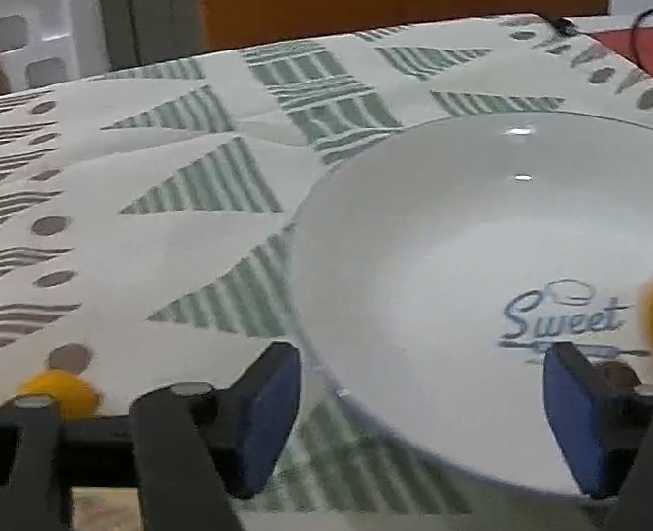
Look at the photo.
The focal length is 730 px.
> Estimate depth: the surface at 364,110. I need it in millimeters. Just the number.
400
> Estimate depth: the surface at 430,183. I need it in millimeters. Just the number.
305
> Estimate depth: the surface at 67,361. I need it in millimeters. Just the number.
264
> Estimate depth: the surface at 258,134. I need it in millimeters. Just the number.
387
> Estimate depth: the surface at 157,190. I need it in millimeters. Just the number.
352
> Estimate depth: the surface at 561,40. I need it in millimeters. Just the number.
465
